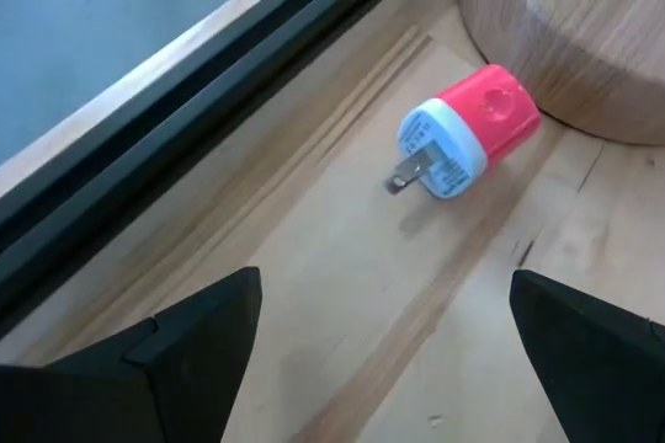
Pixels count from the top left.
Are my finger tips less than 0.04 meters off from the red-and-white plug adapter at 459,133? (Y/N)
N

